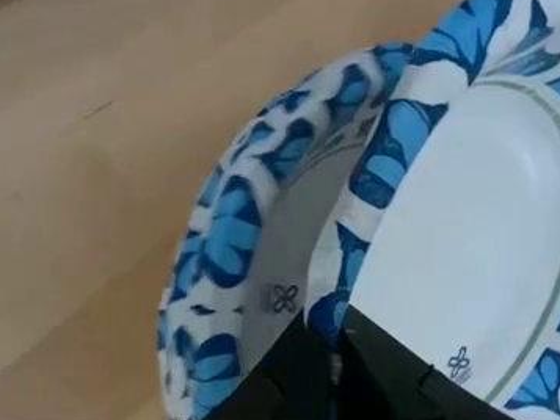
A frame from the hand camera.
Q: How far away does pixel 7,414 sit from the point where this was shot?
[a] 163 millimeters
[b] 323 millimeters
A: [a]
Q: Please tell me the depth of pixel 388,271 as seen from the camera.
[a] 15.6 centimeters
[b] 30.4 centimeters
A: [a]
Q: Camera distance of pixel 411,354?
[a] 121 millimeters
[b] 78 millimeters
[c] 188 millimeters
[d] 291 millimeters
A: [b]
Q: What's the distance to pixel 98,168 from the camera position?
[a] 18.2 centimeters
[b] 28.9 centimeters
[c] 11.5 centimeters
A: [a]
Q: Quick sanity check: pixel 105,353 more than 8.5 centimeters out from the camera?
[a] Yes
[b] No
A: [a]
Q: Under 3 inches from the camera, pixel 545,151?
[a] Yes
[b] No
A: [b]
